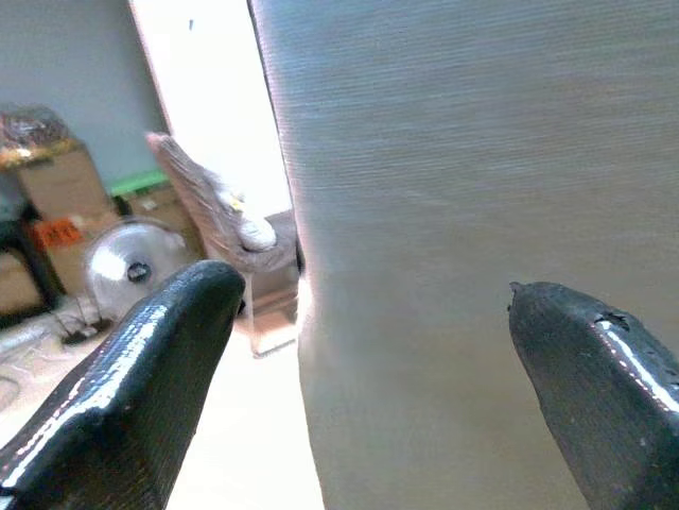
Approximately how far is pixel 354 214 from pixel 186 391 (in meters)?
0.110

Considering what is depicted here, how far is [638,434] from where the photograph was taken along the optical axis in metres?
0.060

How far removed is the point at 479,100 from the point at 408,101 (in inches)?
0.92

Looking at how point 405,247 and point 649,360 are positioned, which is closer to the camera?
point 649,360

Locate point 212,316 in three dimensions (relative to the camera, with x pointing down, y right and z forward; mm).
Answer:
(13, -26, 86)

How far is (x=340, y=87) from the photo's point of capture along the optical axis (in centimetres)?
15.3

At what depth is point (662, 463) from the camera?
0.197 feet

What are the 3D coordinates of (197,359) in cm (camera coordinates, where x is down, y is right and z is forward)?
(2.0, -2.6, 7.9)

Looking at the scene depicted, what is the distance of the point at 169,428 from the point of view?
0.225 feet

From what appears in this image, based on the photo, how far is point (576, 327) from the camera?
7.4cm

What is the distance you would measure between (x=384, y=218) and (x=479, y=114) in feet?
0.166

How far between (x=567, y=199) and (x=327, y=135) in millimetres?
87

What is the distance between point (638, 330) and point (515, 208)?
0.081m

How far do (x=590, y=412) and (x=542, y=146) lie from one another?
0.314 feet

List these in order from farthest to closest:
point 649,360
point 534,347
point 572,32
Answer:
point 572,32, point 534,347, point 649,360

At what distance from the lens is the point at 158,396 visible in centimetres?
6.5

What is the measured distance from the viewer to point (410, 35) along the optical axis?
13.9 centimetres

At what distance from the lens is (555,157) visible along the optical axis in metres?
0.139

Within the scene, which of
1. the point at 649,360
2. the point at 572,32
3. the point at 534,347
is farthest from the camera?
the point at 572,32

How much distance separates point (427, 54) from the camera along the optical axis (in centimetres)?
14.1

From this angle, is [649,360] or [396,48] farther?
[396,48]

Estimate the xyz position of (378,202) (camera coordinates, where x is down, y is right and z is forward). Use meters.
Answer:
(-0.019, 0.014, 0.166)

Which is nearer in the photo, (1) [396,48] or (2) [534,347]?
(2) [534,347]
